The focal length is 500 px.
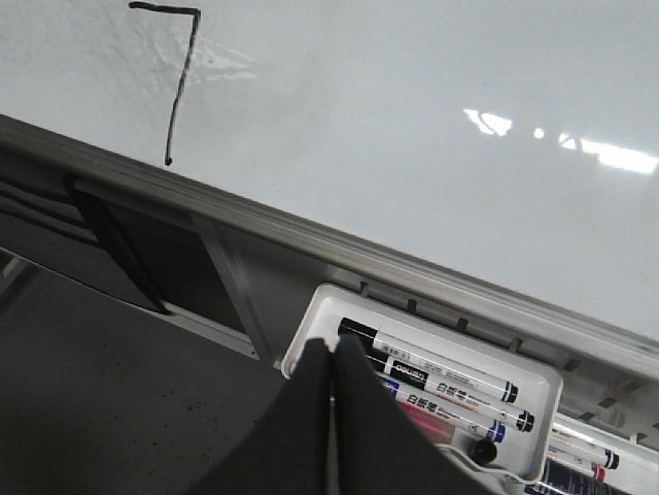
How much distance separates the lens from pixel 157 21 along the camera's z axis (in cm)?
28.5

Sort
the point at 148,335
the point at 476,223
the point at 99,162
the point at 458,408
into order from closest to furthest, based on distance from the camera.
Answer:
1. the point at 476,223
2. the point at 99,162
3. the point at 458,408
4. the point at 148,335

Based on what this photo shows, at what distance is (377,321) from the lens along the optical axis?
40.8cm

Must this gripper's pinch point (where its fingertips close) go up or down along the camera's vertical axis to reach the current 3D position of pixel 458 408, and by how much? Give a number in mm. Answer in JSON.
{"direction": "down", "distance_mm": 95}

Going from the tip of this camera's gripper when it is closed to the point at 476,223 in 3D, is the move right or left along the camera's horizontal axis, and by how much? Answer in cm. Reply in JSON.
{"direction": "right", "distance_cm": 7.0}

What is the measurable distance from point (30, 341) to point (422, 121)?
1.22 m

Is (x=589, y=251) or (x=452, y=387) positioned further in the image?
(x=452, y=387)

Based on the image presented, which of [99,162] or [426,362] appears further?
[426,362]

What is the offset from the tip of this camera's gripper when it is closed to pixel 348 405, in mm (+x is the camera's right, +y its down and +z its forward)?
(2, -4, -33)

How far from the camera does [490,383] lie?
38.0 centimetres

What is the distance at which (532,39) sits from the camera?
220mm

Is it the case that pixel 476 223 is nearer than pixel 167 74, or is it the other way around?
pixel 476 223

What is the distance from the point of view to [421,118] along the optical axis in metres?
0.25

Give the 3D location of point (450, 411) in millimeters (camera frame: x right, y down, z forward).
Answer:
(86, 129, 374)

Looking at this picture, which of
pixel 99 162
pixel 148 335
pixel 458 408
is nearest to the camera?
pixel 99 162

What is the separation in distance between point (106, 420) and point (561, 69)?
3.648 ft

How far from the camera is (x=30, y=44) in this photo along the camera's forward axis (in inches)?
12.60

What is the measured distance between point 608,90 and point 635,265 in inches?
3.11

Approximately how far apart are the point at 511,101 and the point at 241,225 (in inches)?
6.29

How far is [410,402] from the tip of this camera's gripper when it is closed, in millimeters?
282

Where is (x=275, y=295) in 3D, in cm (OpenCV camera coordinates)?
(-5.7, 5.7, 49.1)

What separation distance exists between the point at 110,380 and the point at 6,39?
932mm

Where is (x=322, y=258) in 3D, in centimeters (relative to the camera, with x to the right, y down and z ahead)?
(-0.6, 1.2, 28.3)

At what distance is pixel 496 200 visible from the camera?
0.24m

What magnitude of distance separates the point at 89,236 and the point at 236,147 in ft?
1.08

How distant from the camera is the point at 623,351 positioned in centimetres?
24.0

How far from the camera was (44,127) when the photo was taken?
0.33 m
